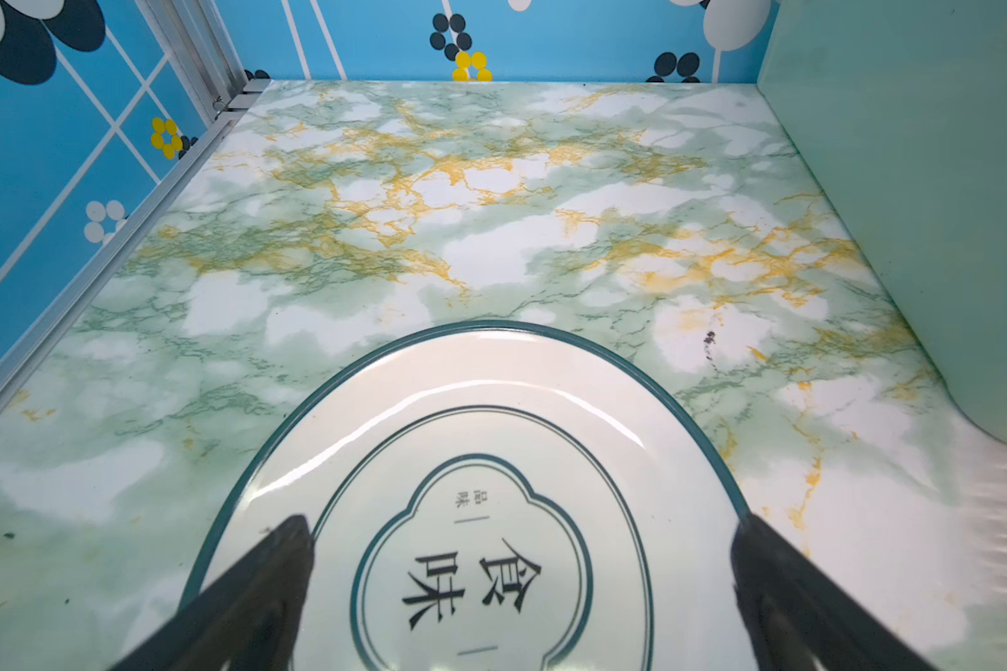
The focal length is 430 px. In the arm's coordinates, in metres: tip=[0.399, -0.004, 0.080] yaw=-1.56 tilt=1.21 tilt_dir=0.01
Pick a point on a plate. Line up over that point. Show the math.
Plate: at (520, 502)
Going straight down, the gripper lands at: (517, 598)
Error right in the image ≈ 0.001 m
Error up in the image ≈ 0.028 m
Image right, in the arm's axes = (cos(yaw), sin(yaw)) = (cos(-1.56), sin(-1.56)) = (0.011, -1.000)
Image up, in the arm's axes = (-sin(yaw), cos(yaw)) = (1.000, 0.011)
Move = error right * image right + error up * image up = 0.001 * (0.011, -1.000) + 0.028 * (1.000, 0.011) = (0.028, -0.001) m
Target = tip + move = (0.399, -0.004) + (0.028, -0.001) = (0.427, -0.005) m
Distance to move = sqrt(0.028^2 + (-0.001)^2) = 0.028 m
Lined up to begin with (within 0.02 m)? 0.028 >= 0.02, so no
